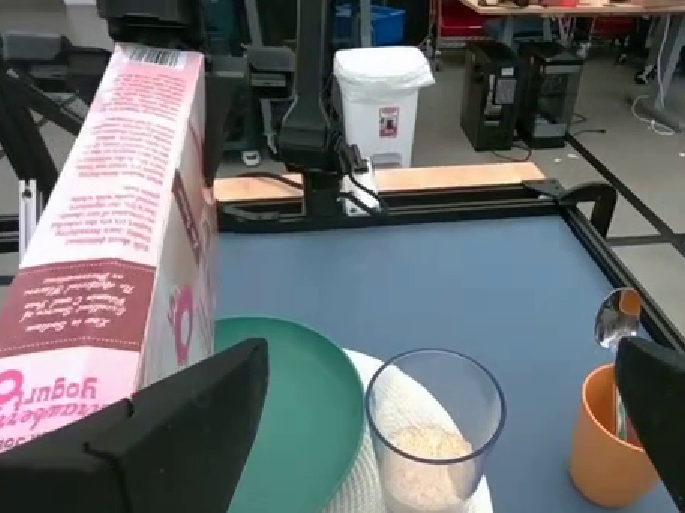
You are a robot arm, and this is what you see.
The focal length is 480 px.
| forward end effector travel left to the box @ (x=107, y=315) | 63 mm |
| the metal spoon @ (x=619, y=312) approach-axis distance ahead of gripper | 222 mm |
| gap fingertips the orange cup | 311 mm |
